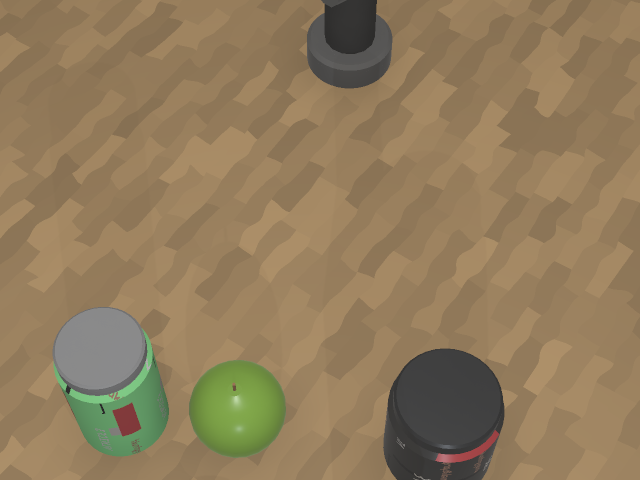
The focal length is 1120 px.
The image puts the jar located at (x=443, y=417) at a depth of 0.827 metres.
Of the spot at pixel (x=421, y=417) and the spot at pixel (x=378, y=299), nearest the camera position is the spot at pixel (x=421, y=417).
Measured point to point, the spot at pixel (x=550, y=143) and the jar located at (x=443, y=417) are 0.375 metres apart.
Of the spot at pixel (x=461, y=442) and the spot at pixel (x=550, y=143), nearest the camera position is the spot at pixel (x=461, y=442).
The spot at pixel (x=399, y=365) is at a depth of 0.967 metres.
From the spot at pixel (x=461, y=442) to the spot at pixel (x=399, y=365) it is 0.159 metres.
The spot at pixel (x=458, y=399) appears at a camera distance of 0.835 metres.
